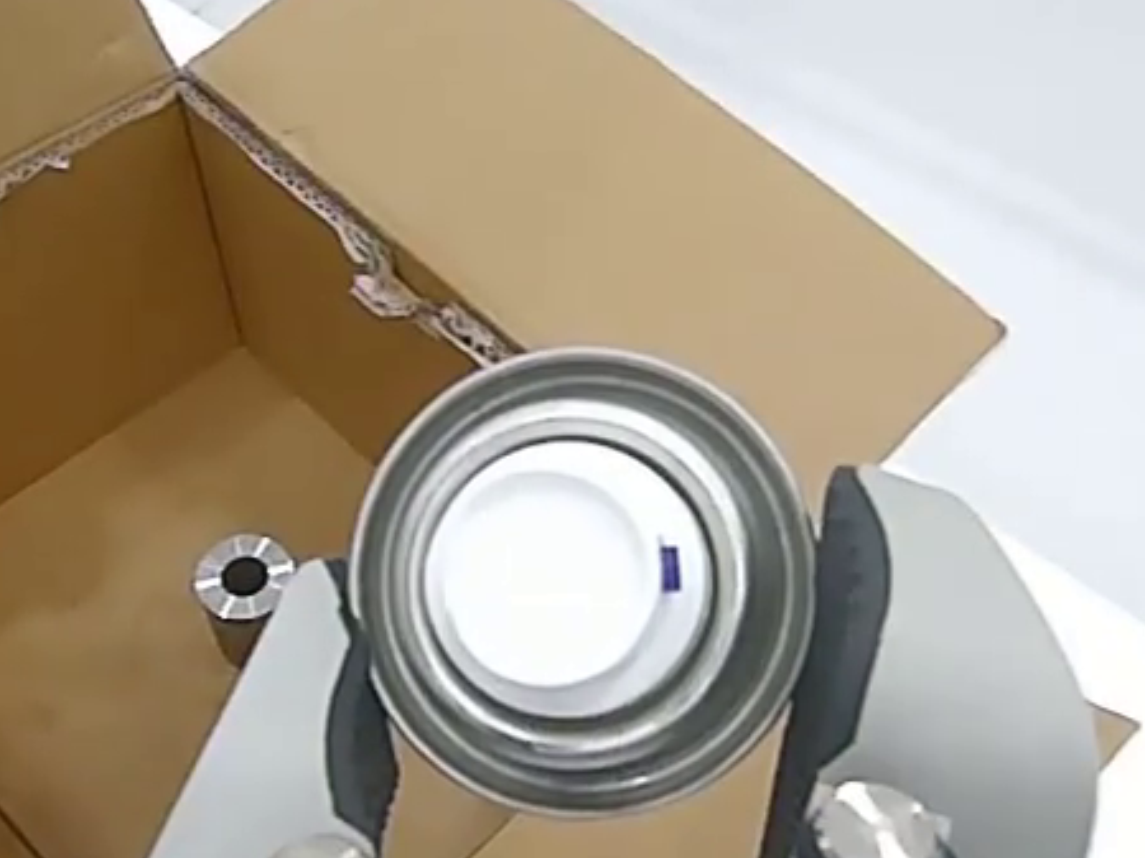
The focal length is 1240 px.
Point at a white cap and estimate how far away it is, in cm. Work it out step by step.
Location: (561, 576)
Edges: (423, 579), (708, 579)
Span in pixels = 708 - 423 = 285 px
Real span ≈ 2.5 cm
Depth = focal length × real span / span in pixels = 1240 × 2.5 / 285 = 10.9 cm
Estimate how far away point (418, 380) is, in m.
0.477
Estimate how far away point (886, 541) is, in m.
0.108
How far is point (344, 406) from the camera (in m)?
0.549
